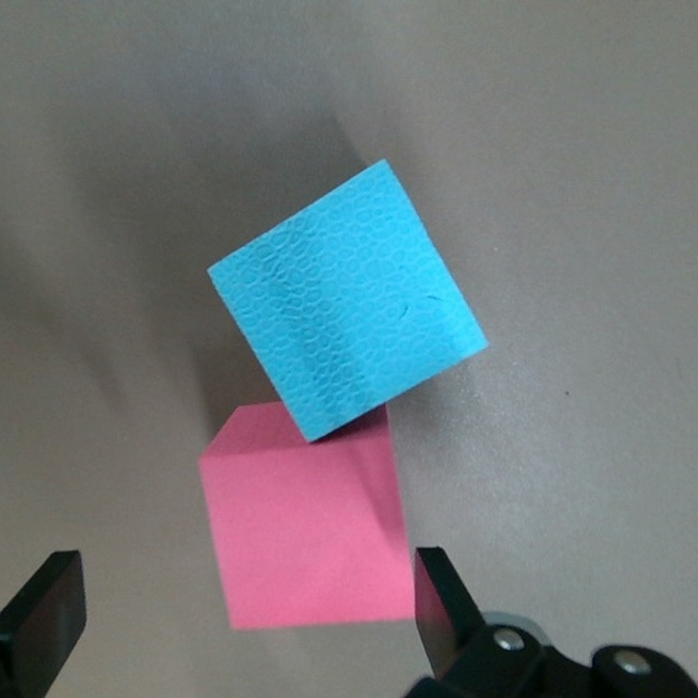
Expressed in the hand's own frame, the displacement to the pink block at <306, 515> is sixteen millimetres to the right, ten millimetres up and seven millimetres forward.
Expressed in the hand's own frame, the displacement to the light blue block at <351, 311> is twenty-eight millimetres to the right, seventy-one millimetres up and zero millimetres back.
